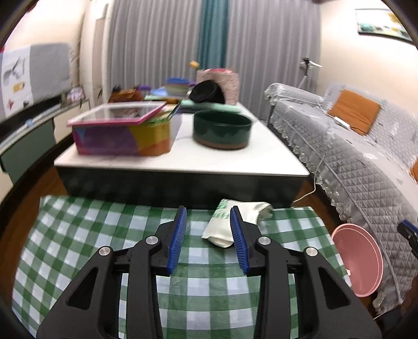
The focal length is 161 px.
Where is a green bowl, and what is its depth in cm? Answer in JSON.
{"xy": [222, 129], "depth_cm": 32.1}
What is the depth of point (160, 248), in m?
0.073
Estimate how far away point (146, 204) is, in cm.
31.4
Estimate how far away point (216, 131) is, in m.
0.325
